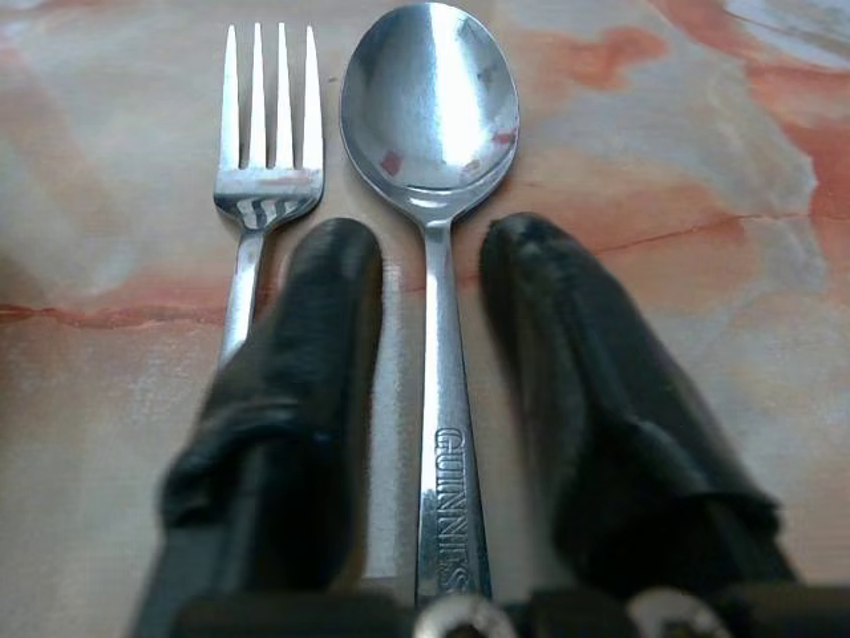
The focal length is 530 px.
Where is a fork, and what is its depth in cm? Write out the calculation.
Pixel: (260, 193)
Edges: (214, 194), (320, 194)
Apparent size = 320 − 214 = 106 px
Actual size ≈ 2.3 cm
Depth = focal length × actual size ÷ apparent size = 530 × 2.3 ÷ 106 = 11.5 cm
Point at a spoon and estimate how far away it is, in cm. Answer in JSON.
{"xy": [429, 109], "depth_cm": 12.6}
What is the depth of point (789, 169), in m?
0.131
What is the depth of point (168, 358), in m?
0.094
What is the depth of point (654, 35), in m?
0.167
